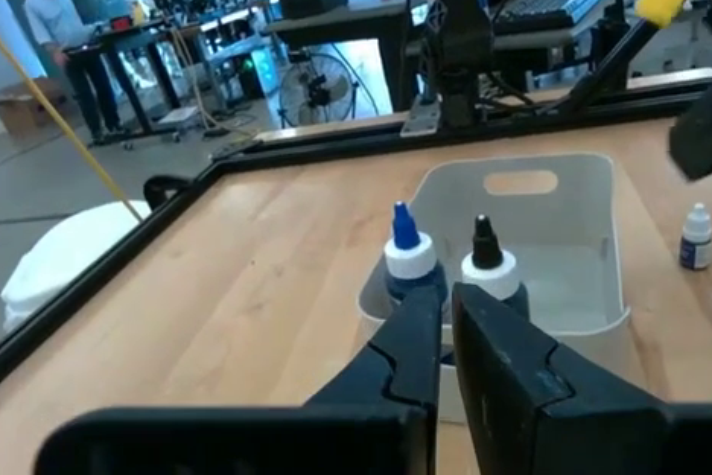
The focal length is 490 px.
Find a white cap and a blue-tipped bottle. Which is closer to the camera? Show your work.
White cap: pixel (697, 230), depth ≈ 34.4 cm
Blue-tipped bottle: pixel (416, 271), depth ≈ 27.5 cm
Comparison: 27.5 < 34.4
Answer: blue-tipped bottle
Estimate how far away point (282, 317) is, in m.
0.411
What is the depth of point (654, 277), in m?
0.361
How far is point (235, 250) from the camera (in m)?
0.530
